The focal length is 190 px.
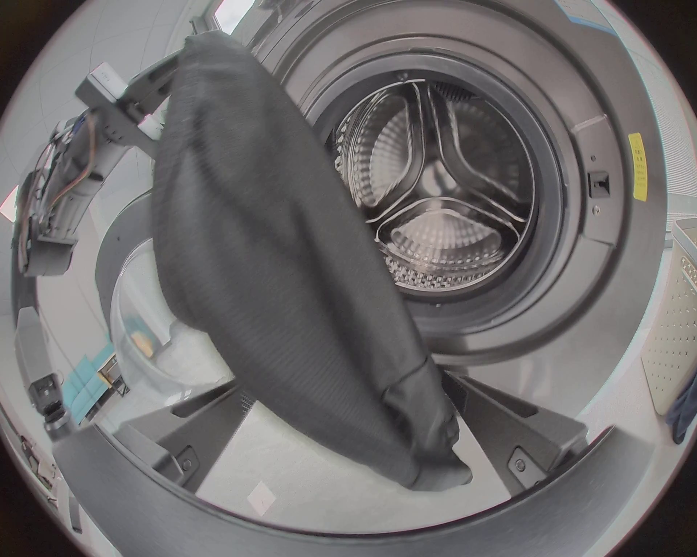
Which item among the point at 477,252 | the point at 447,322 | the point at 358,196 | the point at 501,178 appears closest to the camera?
the point at 447,322

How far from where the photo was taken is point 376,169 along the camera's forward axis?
44.8 cm

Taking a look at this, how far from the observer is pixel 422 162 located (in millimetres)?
360

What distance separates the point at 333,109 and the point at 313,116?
0.023m

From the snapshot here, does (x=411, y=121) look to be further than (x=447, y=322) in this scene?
Yes

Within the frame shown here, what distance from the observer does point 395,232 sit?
0.525m

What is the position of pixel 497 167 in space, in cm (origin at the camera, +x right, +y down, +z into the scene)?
(31.4, -23.6, 29.6)

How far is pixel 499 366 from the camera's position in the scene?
0.207 meters

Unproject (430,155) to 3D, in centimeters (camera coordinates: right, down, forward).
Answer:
(17.7, -27.0, 34.7)

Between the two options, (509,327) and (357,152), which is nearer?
(509,327)

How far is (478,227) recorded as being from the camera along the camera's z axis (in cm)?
38.9

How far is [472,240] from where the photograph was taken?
41.4 centimetres

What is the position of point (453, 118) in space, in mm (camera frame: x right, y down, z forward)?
(221, -341, 289)

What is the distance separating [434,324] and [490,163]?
0.360m

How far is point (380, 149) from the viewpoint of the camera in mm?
413

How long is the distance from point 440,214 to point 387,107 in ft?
0.952

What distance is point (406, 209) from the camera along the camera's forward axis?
456 millimetres

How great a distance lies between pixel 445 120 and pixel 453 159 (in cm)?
8.9

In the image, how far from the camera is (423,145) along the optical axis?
34.2cm

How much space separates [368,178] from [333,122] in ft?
1.004

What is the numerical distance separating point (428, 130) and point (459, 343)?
0.421 m

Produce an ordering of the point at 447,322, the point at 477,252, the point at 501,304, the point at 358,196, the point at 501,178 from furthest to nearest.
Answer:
the point at 358,196 > the point at 477,252 > the point at 501,178 > the point at 447,322 > the point at 501,304

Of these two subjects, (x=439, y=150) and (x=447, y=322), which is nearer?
(x=447, y=322)
